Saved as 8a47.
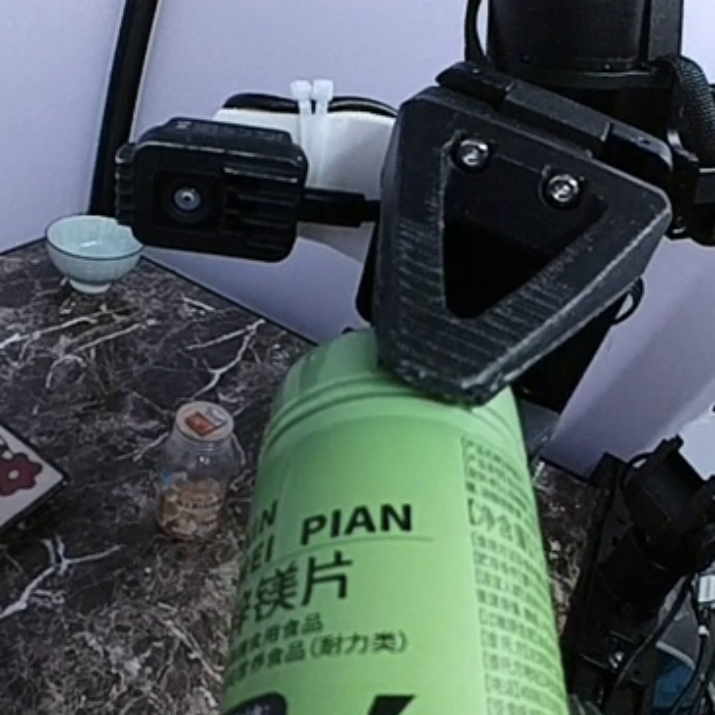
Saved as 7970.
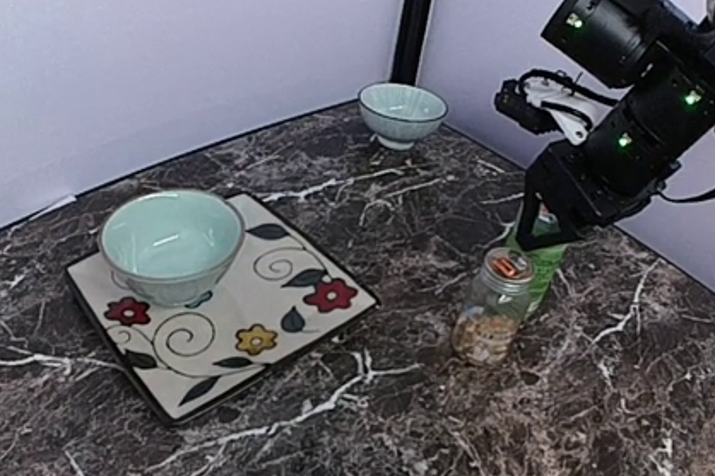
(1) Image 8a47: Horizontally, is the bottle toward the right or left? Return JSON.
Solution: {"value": "left"}
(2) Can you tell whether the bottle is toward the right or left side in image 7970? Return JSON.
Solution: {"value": "right"}
